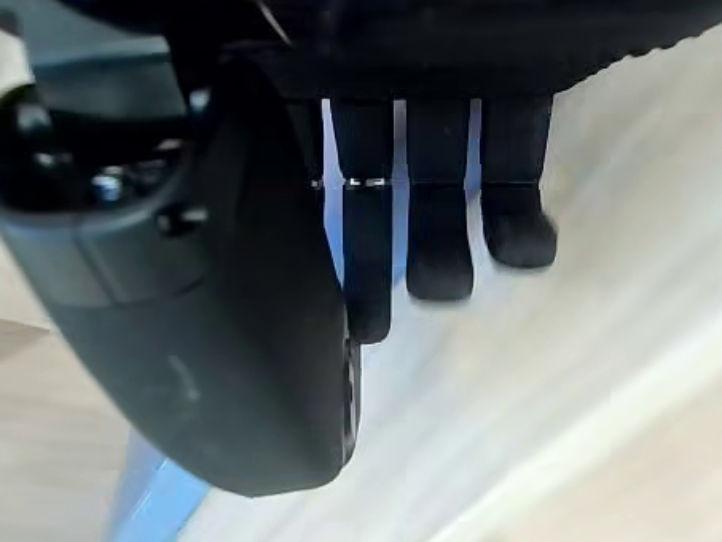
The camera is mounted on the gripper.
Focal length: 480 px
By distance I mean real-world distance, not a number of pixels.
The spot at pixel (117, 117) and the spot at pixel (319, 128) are 8 centimetres apart.
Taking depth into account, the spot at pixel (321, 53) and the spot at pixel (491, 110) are 6 centimetres apart.
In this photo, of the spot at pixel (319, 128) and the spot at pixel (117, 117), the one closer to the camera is the spot at pixel (117, 117).
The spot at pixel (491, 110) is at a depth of 11 centimetres.
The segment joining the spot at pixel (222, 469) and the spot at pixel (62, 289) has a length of 4 centimetres.
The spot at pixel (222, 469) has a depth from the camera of 7 centimetres.
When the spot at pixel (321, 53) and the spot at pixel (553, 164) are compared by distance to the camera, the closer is the spot at pixel (321, 53).
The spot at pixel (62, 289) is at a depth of 5 centimetres.
